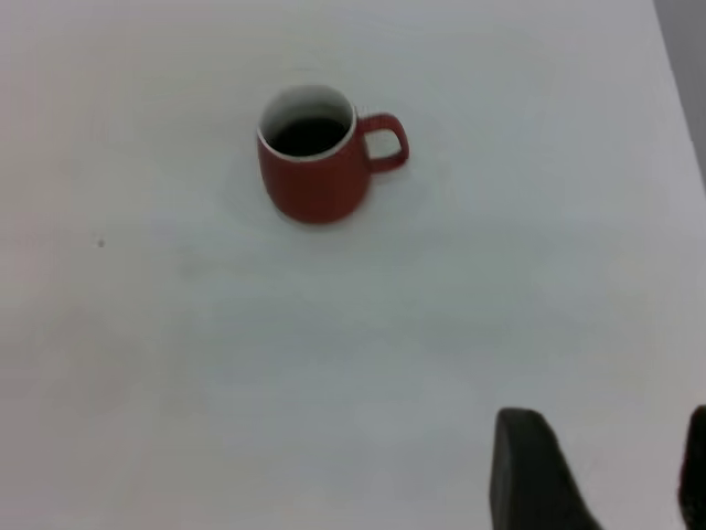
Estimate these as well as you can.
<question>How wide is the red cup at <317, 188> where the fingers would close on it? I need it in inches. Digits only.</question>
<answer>4.3</answer>
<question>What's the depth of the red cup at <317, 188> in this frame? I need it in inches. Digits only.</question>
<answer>21.2</answer>
